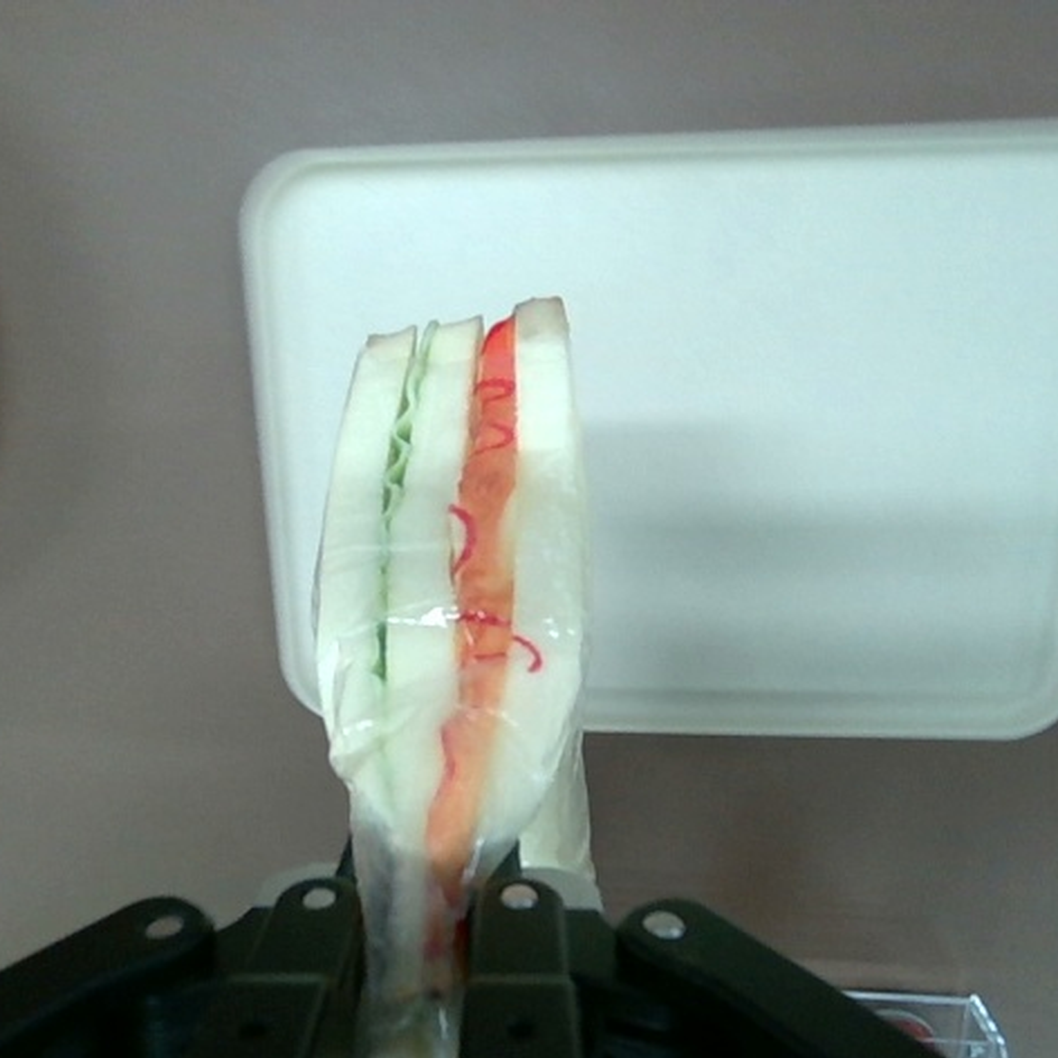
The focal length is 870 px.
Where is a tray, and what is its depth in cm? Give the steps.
Pixel: (841, 429)
Endpoints: (698, 136), (722, 734)
Apparent size = √((722 − 698)² + (734 − 136)²) = 598 px
True size ≈ 27.2 cm
Distance from the camera = focal length × true size ÷ apparent size = 870 × 27.2 ÷ 598 = 39.6 cm
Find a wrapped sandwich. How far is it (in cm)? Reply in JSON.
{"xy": [453, 608], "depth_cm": 13.7}
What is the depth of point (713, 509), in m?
0.398
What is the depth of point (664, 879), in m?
0.452
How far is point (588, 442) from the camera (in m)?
0.396
